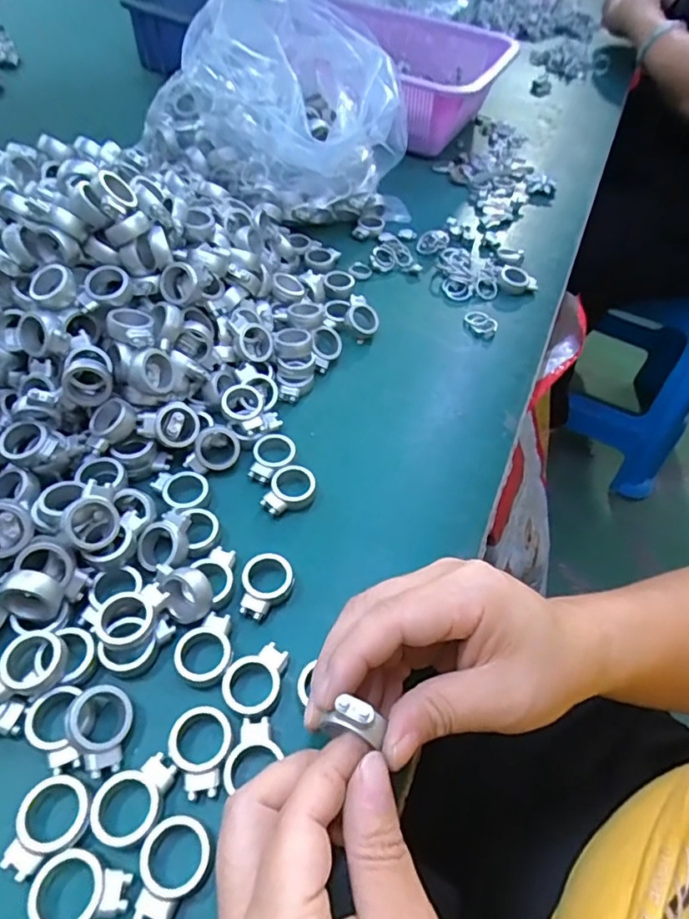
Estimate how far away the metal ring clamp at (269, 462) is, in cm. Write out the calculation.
Edges: (267, 434), (267, 484)
True span ~ 3.0 cm
Span in pixels = 484 - 434 = 50 px
Focal length ~ 550 px
Depth = focal length * true span / span in pixels = 550 * 3.0 / 50 = 33.0 cm
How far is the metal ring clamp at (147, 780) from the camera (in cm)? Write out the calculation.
Edges: (171, 764), (100, 842)
True span ~ 4.2 cm
Span in pixels = sqrt((171 - 100)**2 + (842 - 764)**2) = 105 px
Depth = focal length * true span / span in pixels = 550 * 4.2 / 105 = 22.0 cm
